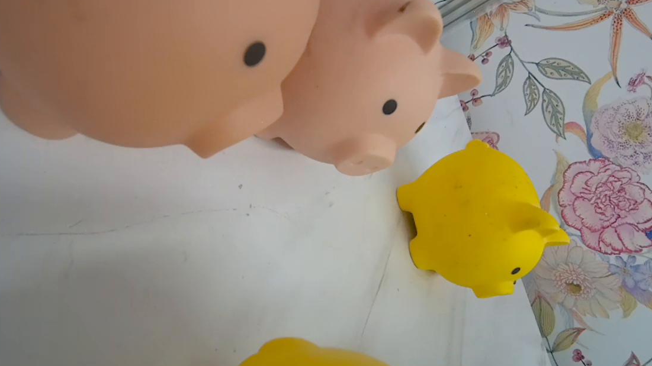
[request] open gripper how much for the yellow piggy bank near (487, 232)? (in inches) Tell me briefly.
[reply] For the yellow piggy bank near (487, 232), the width is 4.2 inches.
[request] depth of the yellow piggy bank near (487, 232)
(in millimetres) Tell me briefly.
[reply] The distance from the camera to the yellow piggy bank near (487, 232) is 296 millimetres.
